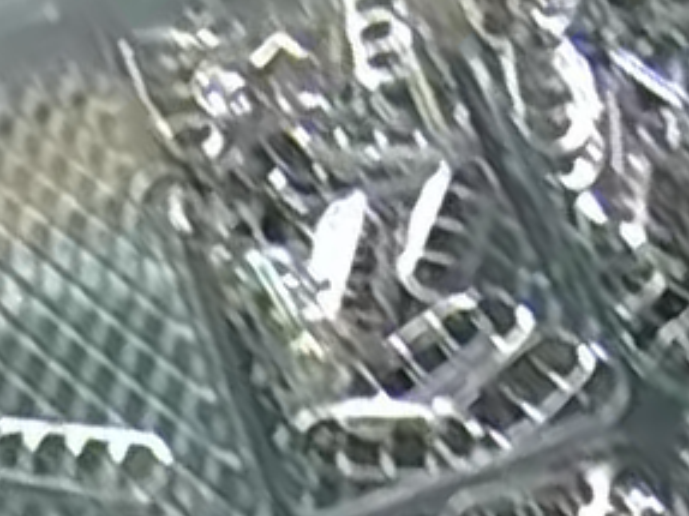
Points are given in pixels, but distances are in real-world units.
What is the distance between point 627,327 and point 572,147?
6.1 cm

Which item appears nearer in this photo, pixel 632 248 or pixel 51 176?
pixel 632 248

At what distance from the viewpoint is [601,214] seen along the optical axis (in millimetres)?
501

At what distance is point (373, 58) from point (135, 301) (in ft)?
0.35

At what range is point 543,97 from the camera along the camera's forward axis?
1.719 feet

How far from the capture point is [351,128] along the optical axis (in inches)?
20.93

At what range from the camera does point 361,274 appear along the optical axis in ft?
1.63

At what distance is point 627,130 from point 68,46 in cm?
18.4

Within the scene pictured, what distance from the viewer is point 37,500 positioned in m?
0.48

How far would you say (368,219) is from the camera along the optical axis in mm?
509

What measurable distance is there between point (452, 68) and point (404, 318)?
0.09 metres

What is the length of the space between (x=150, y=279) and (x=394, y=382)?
0.277 feet

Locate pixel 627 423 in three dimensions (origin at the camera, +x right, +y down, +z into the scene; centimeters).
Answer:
(7.7, 4.5, 46.3)

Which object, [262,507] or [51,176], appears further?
[51,176]

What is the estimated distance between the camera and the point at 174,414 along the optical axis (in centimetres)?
49.5

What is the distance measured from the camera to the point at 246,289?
50.3cm

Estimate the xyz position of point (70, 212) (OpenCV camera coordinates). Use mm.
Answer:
(-85, -14, 537)

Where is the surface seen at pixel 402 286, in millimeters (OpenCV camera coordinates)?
(17, 8, 502)

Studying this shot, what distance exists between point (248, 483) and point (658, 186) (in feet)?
0.49

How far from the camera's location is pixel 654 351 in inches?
18.93
